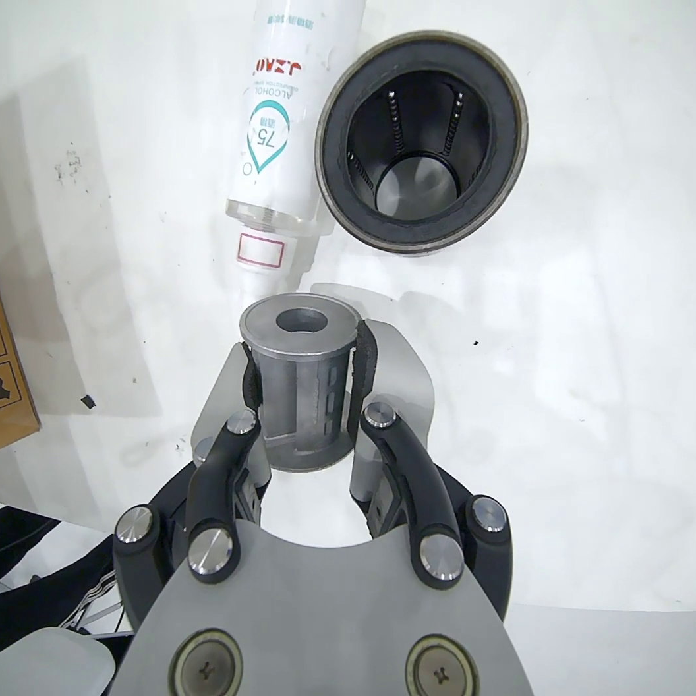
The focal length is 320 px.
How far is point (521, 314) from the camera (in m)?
0.137
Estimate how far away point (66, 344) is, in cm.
21.8
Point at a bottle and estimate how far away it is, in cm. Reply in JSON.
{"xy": [287, 131], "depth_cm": 11.1}
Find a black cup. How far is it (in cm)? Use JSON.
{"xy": [420, 142], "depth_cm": 11.4}
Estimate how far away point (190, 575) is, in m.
0.056
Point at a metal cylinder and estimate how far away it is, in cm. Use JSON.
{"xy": [300, 395], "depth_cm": 11.2}
